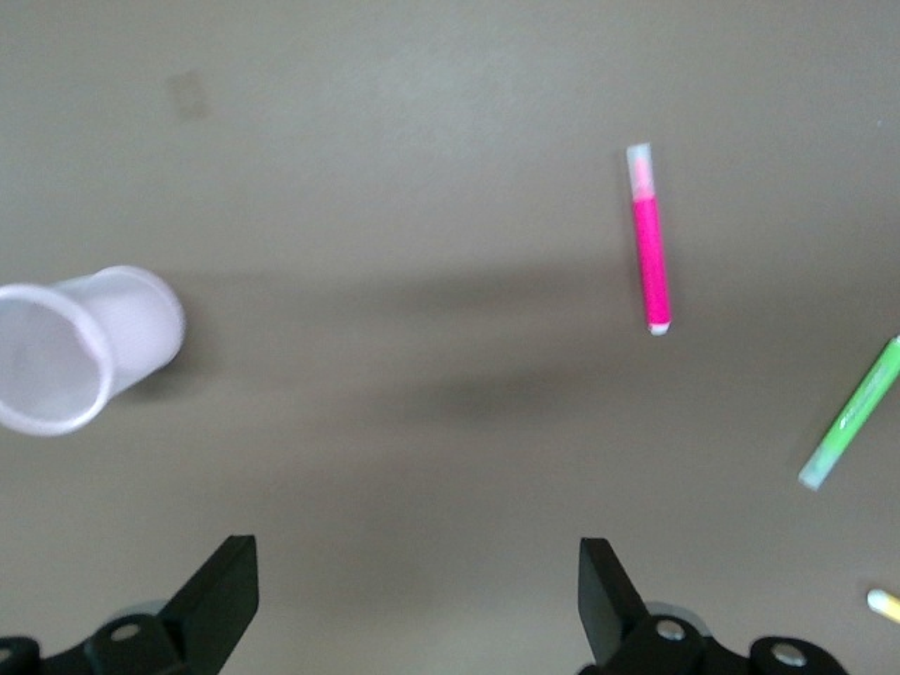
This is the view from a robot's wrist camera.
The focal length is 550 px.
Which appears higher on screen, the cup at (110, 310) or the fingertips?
the cup at (110, 310)
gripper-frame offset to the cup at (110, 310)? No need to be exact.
left 208 mm, up 68 mm, forward 185 mm
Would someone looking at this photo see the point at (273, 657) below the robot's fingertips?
yes
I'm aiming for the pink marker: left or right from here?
right
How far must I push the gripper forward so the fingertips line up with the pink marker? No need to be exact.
222 mm
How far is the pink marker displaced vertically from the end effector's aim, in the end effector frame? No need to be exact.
up 105 mm
